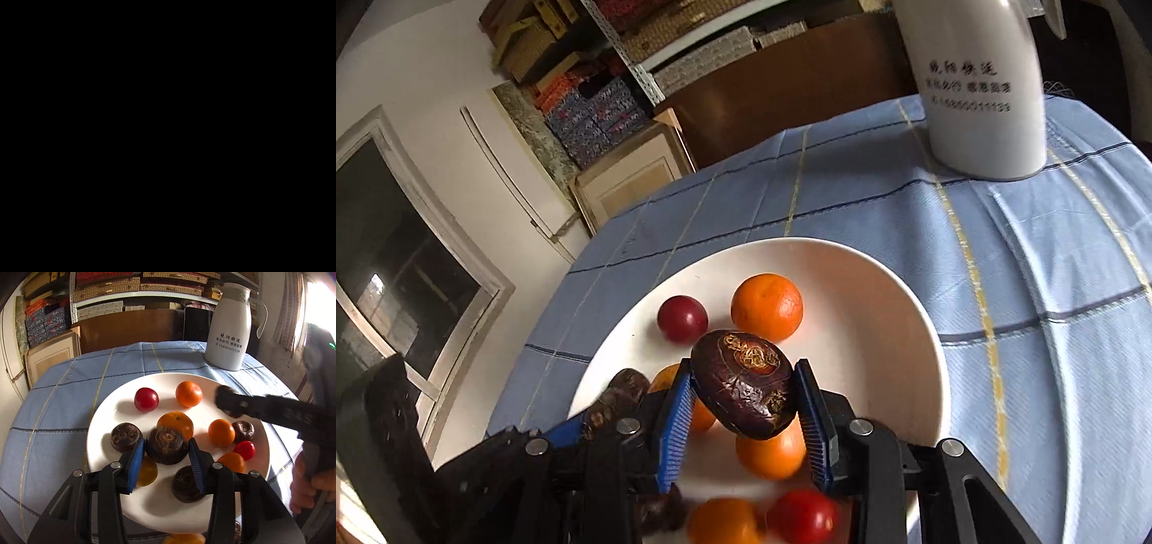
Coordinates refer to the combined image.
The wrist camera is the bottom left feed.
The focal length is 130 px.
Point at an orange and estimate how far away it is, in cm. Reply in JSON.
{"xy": [189, 393], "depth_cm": 19.9}
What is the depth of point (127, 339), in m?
0.92
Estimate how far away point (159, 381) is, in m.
0.24
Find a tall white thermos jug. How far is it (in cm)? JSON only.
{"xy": [229, 333], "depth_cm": 29.6}
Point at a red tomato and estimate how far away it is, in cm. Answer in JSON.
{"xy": [146, 399], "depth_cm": 18.9}
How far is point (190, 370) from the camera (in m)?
0.35
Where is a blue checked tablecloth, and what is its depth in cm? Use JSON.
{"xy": [63, 401], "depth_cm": 22.9}
